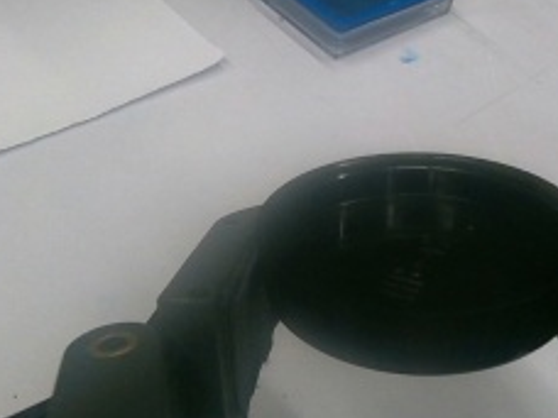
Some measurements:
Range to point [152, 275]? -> Point [152, 275] sits about 0.176 metres away.
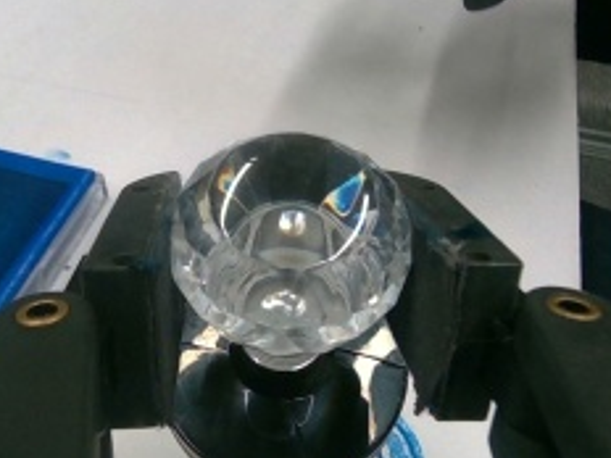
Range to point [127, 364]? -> Point [127, 364] sits about 0.078 metres away.
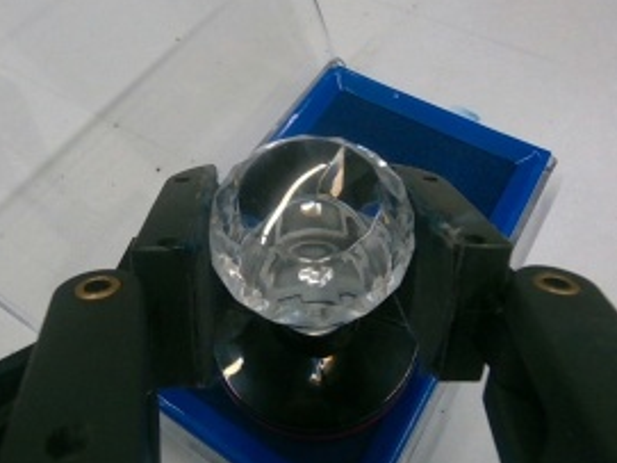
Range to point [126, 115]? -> Point [126, 115] sits about 0.197 metres away.
